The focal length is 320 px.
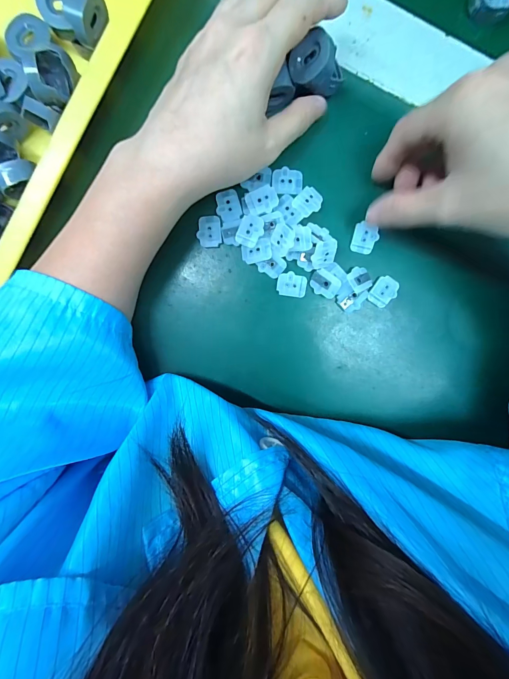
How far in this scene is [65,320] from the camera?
0.596 ft

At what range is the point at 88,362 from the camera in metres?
0.193

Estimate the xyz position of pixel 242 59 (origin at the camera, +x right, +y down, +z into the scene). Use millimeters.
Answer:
(-6, -142, 163)

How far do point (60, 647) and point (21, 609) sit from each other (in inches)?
0.76

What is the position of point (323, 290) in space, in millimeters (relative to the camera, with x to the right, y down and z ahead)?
(49, -35, 231)

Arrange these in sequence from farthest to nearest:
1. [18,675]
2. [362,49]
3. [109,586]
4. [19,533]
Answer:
[362,49] → [19,533] → [109,586] → [18,675]

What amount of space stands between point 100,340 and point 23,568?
0.113 meters

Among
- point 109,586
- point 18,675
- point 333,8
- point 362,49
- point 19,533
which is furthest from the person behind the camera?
point 362,49

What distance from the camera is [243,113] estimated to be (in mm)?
173

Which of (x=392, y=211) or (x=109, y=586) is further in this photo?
(x=392, y=211)

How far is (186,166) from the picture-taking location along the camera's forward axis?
178 mm

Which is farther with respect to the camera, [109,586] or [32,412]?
[32,412]

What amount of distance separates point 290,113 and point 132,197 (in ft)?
0.363

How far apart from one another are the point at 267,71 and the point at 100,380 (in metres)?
0.200

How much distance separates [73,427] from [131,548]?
0.081 m

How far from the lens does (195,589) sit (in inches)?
5.72

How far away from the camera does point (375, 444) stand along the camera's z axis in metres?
0.216

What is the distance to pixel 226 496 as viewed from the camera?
0.562ft

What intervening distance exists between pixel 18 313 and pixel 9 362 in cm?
2.7

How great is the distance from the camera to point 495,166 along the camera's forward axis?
0.140 metres

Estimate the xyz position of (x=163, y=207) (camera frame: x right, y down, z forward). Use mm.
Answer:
(-52, -75, 183)

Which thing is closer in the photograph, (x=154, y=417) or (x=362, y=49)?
(x=154, y=417)

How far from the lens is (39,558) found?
0.148m
